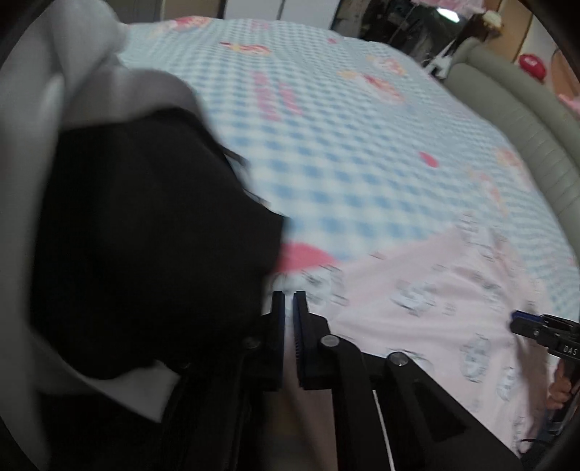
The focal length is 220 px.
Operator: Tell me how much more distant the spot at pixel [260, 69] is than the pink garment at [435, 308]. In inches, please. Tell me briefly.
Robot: The spot at pixel [260, 69] sits 7.1 inches further back.
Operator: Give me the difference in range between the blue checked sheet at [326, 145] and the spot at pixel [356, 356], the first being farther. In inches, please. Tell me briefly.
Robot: 5.9 inches behind.
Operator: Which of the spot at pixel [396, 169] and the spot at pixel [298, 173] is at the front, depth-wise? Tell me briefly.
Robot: The spot at pixel [298, 173] is in front.
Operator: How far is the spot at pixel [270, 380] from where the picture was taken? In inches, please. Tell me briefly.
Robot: Depth: 2.4 inches.
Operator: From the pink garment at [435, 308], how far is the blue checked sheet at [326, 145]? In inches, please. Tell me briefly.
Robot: The distance is about 7.3 inches.
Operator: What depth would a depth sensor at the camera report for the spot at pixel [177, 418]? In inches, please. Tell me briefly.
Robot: Approximately 1.7 inches.
